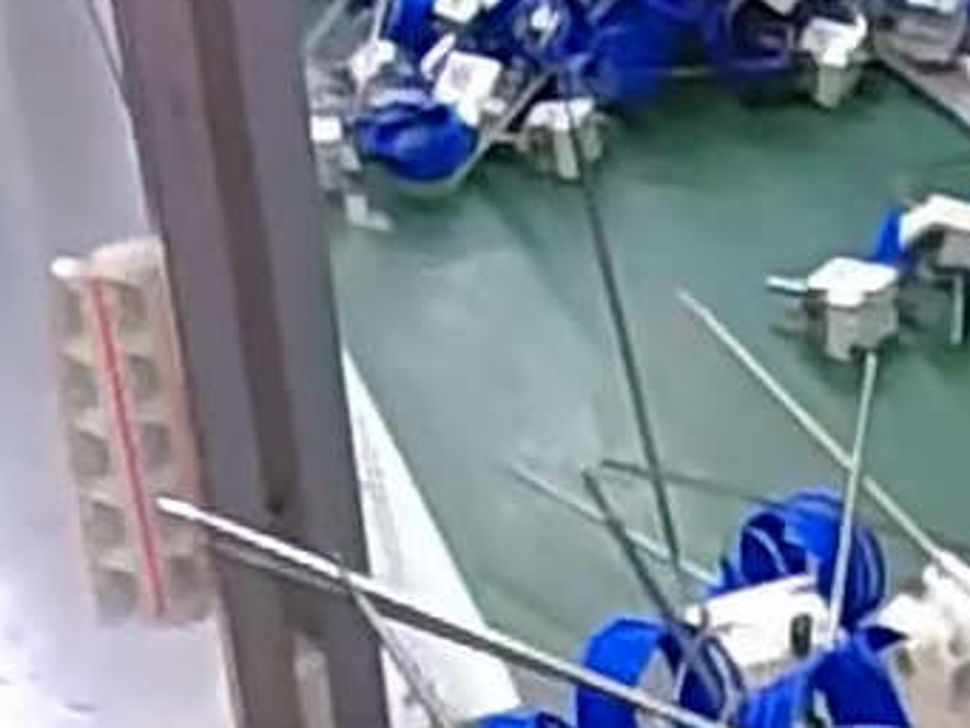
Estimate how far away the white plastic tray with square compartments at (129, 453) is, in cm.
58.9
